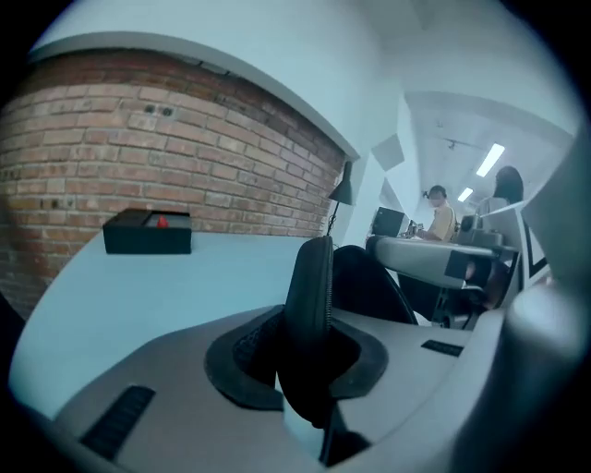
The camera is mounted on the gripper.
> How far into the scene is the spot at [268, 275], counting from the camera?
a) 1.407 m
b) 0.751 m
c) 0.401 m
c
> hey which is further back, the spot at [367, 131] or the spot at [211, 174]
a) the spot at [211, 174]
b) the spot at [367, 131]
b
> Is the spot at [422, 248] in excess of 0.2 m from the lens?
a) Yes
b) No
b
